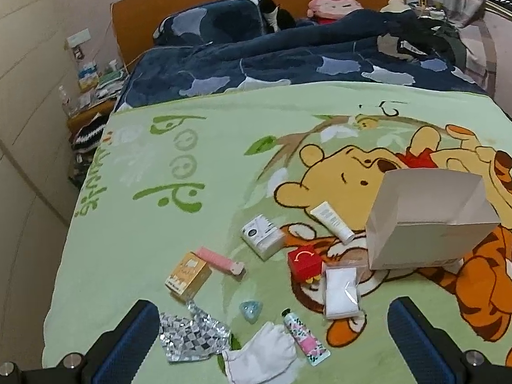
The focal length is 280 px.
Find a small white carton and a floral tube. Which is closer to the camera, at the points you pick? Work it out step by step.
Small white carton: at (262, 237), depth ≈ 53.1 cm
Floral tube: at (307, 337), depth ≈ 43.7 cm
Compare the depths: 43.7 < 53.1
Closer to the camera: floral tube
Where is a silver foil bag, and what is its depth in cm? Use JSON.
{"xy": [190, 335], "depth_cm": 41.5}
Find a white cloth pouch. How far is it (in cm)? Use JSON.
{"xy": [262, 357], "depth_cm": 40.6}
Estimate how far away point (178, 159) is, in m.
0.719
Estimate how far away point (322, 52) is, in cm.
109.0
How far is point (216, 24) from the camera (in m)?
1.246
